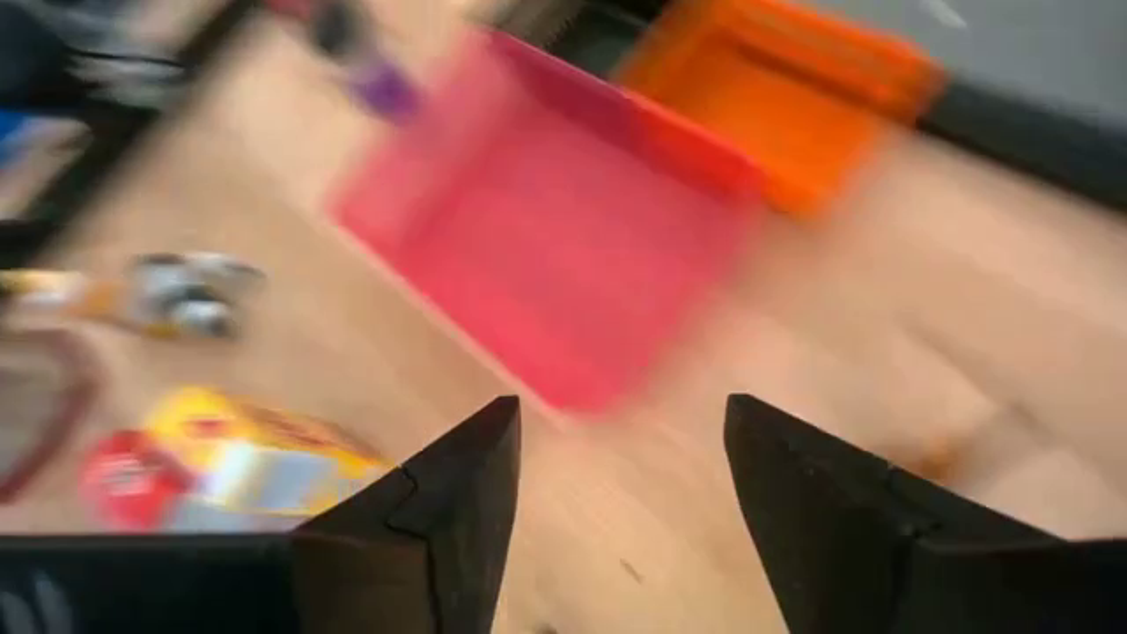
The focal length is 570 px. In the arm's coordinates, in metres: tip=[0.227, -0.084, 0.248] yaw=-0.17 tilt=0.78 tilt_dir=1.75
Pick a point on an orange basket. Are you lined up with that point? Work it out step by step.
Orange basket: at (800, 85)
Going straight down, the gripper lands at: (722, 494)
Gap right in the picture ≈ 0.079 m
Gap up in the picture ≈ 0.271 m
Picture right, in the arm's axes = (cos(yaw), sin(yaw)) = (cos(-0.17), sin(-0.17)) = (0.986, -0.169)
Picture up, in the arm's axes = (-sin(yaw), cos(yaw)) = (0.169, 0.986)
Move = gap right × picture right + gap up × picture up = 0.079 × (0.986, -0.169) + 0.271 × (0.169, 0.986) = (0.124, 0.254) m
Target = tip + move = (0.227, -0.084) + (0.124, 0.254) = (0.351, 0.170) m
Distance to move = √(0.124² + 0.254²) = 0.283 m
Lined up (within 0.02 m)? 0.283 ≥ 0.02, so no
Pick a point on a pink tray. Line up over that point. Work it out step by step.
Pink tray: at (550, 203)
Going straight down, the gripper lands at: (722, 494)
Gap right in the picture ≈ -0.108 m
Gap up in the picture ≈ 0.213 m
Picture right, in the arm's axes = (cos(yaw), sin(yaw)) = (cos(-0.17), sin(-0.17)) = (0.986, -0.169)
Picture up, in the arm's axes = (-sin(yaw), cos(yaw)) = (0.169, 0.986)
Move = gap right × picture right + gap up × picture up = -0.108 × (0.986, -0.169) + 0.213 × (0.169, 0.986) = (-0.070, 0.228) m
Target = tip + move = (0.227, -0.084) + (-0.070, 0.228) = (0.157, 0.144) m
Distance to move = √((-0.070)² + 0.228²) = 0.239 m
Lined up already (within 0.02 m)? 0.239 ≥ 0.02, so no
